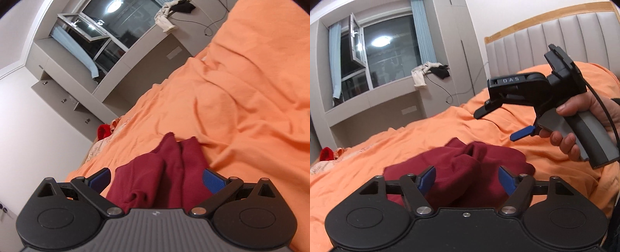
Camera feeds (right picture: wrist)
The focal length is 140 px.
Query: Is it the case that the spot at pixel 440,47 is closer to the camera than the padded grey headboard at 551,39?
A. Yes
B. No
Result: B
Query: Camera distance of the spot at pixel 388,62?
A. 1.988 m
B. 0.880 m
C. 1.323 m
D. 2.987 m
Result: A
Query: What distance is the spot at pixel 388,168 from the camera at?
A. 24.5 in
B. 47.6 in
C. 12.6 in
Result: C
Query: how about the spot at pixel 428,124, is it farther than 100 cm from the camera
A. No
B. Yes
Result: A
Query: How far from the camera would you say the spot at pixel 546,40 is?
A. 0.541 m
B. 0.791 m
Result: B
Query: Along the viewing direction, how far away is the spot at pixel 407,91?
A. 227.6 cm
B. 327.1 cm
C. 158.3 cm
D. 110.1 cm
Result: C
